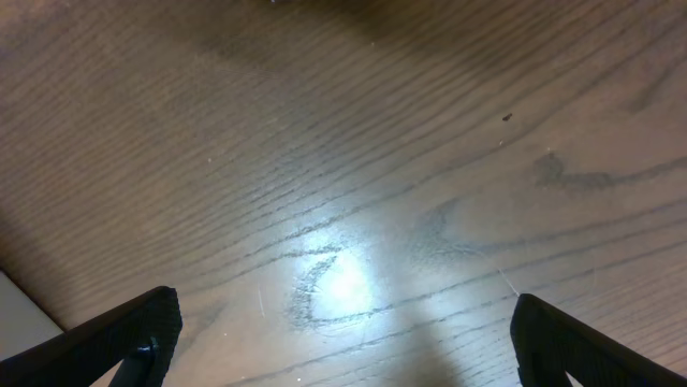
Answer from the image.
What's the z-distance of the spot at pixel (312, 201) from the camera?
About 19.9 centimetres from the camera.

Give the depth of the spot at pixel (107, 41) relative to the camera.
The depth is 17.5 centimetres.

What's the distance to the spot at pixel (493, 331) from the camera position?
I'd say 22.4 centimetres.

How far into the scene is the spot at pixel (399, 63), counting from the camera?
I'd say 17.4 centimetres.

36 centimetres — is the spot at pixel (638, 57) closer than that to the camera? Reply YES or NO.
YES

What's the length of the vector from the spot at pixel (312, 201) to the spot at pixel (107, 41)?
roughly 13.3 centimetres

